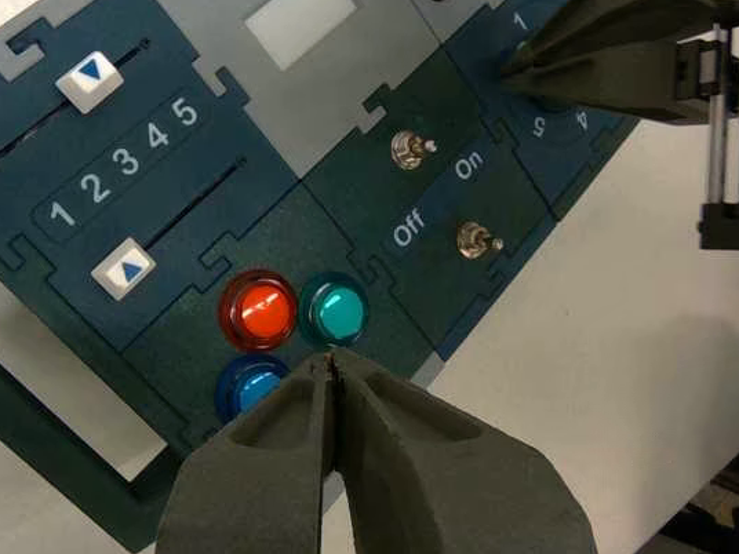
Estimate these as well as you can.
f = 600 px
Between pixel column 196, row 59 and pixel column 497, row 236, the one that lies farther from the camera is pixel column 497, row 236.
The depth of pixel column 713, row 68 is 0.199 meters.
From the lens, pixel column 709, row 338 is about 0.539 meters away.
